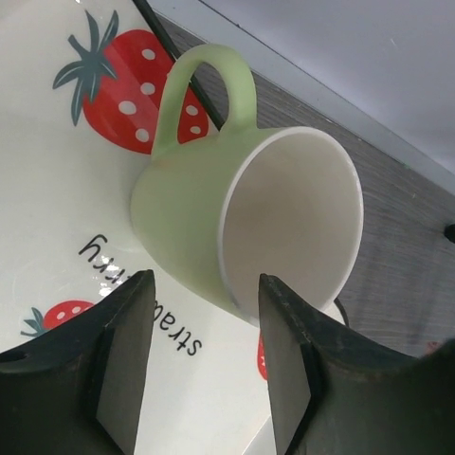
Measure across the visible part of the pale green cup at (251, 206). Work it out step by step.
Physical span ≈ 11.6 cm
Edges: (158, 124), (341, 286)
Span in the image = √((341 − 158)² + (286 − 124)²) = 244 px
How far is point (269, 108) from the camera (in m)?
0.28
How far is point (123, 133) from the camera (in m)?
0.22
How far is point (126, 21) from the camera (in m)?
0.21
